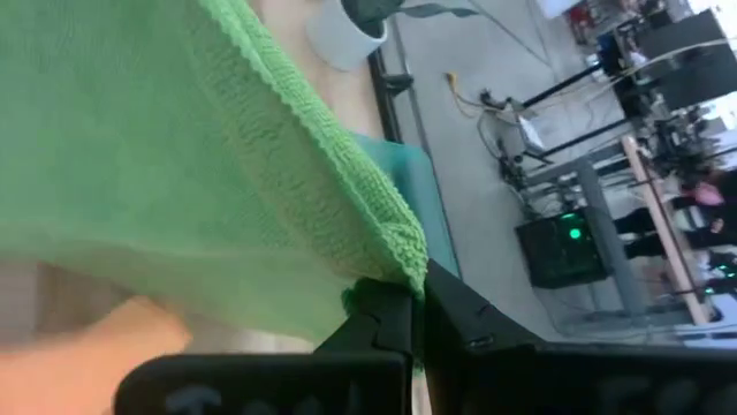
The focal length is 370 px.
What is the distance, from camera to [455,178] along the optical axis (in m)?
2.515

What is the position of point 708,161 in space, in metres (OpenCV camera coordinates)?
(2.356, -0.338, 2.566)

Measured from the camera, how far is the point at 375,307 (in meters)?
0.074

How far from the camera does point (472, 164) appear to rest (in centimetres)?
273.5

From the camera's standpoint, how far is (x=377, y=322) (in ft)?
0.221

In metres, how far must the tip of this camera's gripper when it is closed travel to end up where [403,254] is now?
0.020

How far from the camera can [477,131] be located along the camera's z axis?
2.968 metres

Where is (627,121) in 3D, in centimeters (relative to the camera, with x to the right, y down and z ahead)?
(202.6, -69.9, 290.8)

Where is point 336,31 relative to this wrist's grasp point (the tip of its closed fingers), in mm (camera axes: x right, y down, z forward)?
(-54, -262, 397)

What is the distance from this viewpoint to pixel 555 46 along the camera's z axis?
5379 millimetres

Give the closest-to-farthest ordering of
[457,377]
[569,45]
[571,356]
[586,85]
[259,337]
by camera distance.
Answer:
[571,356] < [457,377] < [259,337] < [586,85] < [569,45]

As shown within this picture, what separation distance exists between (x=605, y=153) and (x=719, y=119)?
2.387 ft

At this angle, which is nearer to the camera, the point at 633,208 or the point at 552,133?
the point at 633,208

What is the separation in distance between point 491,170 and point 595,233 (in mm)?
847

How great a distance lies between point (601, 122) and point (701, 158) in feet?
2.406

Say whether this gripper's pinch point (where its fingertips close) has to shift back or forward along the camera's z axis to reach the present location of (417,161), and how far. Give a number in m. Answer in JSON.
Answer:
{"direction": "forward", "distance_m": 0.413}

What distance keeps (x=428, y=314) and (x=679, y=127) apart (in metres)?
3.504

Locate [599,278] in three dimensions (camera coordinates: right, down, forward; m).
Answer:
(1.526, 0.447, 2.458)

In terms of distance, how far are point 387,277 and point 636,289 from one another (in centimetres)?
309.9

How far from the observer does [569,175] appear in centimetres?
292.3

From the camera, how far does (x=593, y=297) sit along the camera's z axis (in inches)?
109.45

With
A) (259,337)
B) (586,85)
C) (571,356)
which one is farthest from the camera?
(586,85)

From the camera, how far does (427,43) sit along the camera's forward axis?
9.482 feet

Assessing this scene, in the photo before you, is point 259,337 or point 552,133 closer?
point 259,337

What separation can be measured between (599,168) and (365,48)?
2874mm

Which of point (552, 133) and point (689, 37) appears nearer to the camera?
point (689, 37)

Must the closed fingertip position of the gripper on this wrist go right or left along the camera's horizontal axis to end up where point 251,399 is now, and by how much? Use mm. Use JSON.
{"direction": "left", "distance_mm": 22}
